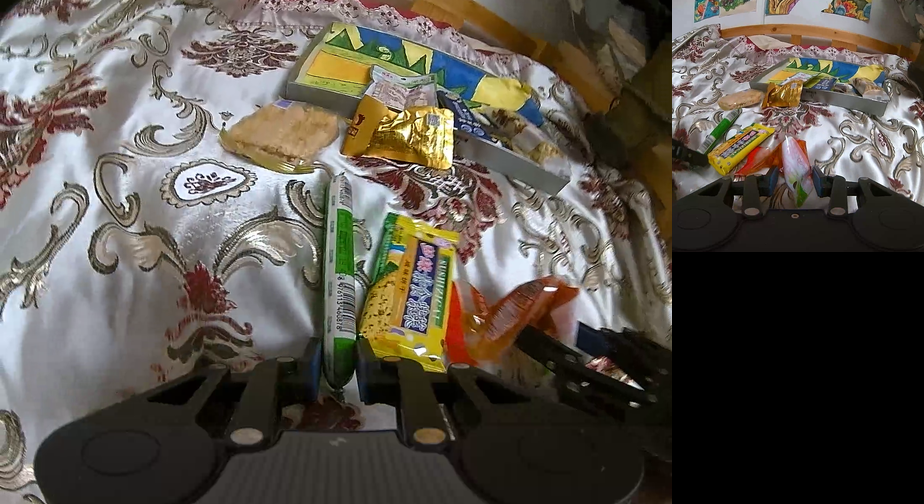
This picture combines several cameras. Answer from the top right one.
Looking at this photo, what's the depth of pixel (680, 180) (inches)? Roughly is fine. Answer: 5 in
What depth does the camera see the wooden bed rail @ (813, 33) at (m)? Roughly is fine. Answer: 0.57 m
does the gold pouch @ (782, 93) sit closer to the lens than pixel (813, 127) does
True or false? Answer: false
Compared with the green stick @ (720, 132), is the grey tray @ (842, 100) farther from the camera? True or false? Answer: true
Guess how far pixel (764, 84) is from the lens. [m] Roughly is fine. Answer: 0.35 m
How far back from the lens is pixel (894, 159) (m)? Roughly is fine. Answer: 0.21 m
